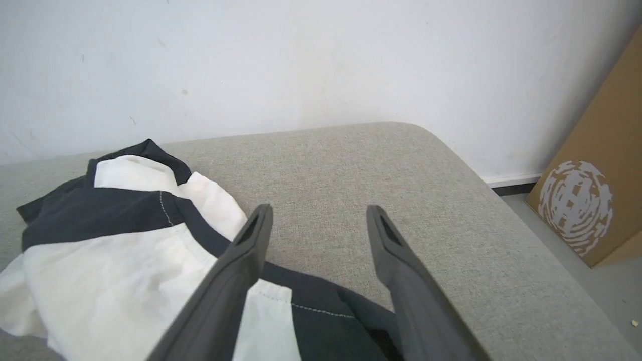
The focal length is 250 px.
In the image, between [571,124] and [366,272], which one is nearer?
[366,272]

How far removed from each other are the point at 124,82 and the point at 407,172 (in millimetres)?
517

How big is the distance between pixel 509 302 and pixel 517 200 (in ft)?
2.402

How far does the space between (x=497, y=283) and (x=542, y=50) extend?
0.553 m

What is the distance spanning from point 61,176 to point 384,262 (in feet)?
1.478

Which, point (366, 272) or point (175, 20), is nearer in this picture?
point (366, 272)

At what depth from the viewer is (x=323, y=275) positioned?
204 millimetres

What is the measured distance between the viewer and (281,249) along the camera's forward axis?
0.726 feet

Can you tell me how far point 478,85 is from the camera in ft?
1.733

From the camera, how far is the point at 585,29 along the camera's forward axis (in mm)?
468

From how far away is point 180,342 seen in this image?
0.054 m

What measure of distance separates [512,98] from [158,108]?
76.7 centimetres

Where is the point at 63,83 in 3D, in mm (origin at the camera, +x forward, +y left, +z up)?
(433, 470, 178)

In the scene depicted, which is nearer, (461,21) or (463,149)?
(461,21)

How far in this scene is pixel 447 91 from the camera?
1.737ft

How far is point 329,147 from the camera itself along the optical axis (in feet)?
1.205

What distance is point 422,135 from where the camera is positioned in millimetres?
413

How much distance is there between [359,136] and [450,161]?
0.138 m

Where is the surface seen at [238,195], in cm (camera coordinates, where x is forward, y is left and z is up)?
(27.8, 9.0, -1.7)

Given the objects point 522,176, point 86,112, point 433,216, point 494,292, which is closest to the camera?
point 494,292

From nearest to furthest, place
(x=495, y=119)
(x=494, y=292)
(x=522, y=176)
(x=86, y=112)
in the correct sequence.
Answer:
(x=494, y=292) < (x=86, y=112) < (x=495, y=119) < (x=522, y=176)

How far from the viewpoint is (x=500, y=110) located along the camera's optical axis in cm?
57.4

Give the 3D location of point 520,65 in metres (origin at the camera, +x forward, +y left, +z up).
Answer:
(0.508, -0.425, 0.241)
